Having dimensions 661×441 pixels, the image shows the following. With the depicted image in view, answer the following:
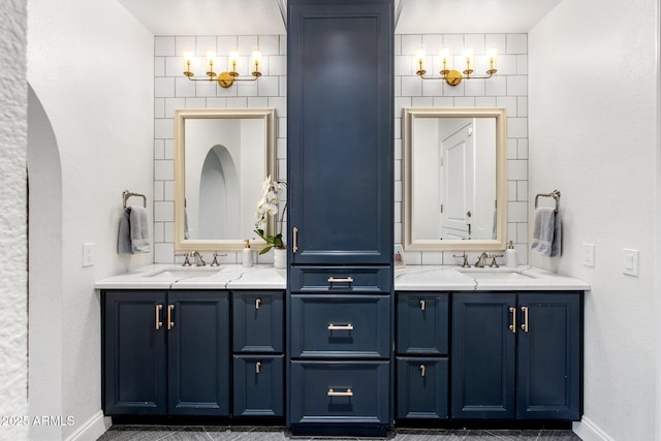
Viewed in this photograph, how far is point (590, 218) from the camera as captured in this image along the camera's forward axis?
2225mm

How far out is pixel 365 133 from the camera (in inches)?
89.3

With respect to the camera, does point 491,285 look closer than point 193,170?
Yes

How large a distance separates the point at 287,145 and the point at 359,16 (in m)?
0.85

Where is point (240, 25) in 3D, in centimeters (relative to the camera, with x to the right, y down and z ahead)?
(-65, -141, 283)

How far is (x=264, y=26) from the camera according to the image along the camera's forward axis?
2852mm

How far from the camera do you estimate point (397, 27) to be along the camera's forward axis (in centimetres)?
285

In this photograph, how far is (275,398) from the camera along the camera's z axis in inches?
91.2

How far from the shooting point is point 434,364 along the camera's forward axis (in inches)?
90.4

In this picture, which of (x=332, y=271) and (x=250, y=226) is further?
(x=250, y=226)

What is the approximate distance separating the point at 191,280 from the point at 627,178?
2430 millimetres

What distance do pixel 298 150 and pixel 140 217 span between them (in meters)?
1.21

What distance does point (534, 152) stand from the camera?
286 cm

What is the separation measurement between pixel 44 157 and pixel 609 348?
310 centimetres

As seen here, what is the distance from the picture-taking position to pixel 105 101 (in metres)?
2.41

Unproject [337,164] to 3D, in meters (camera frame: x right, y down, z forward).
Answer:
(0.04, -0.32, 2.28)

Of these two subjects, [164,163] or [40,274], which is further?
[164,163]

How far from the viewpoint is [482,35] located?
2951 millimetres

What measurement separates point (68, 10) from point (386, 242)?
2.14 metres

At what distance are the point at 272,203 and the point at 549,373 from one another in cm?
205

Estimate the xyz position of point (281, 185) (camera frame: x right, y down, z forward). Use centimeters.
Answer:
(-37, -27, 296)
